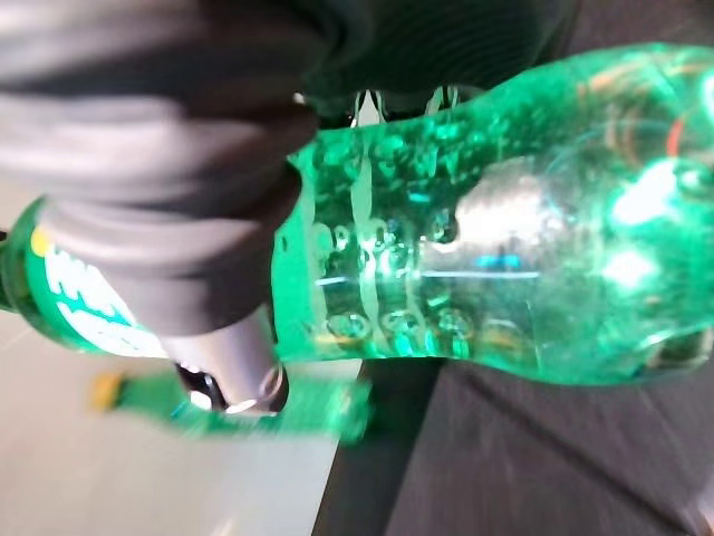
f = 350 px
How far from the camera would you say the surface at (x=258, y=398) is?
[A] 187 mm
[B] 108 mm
B
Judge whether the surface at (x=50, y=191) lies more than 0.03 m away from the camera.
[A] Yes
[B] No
A
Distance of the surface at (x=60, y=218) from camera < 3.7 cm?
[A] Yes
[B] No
B
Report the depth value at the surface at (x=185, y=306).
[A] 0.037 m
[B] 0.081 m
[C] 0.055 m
B
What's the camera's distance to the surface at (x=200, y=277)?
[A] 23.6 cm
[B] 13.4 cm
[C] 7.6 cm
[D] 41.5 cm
C
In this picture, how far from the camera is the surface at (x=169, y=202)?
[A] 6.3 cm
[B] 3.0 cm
A
